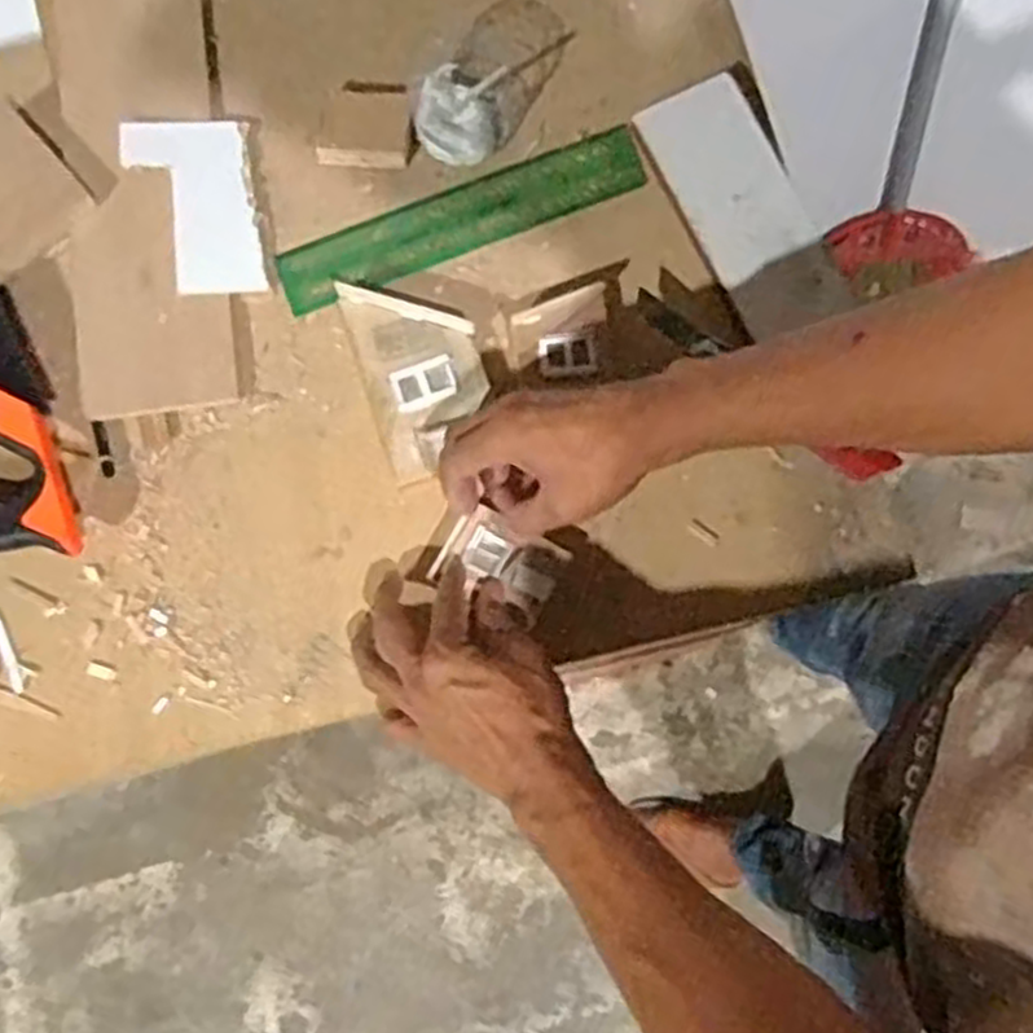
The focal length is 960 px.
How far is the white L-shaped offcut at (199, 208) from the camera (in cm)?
66.4
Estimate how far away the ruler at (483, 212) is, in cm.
67.0
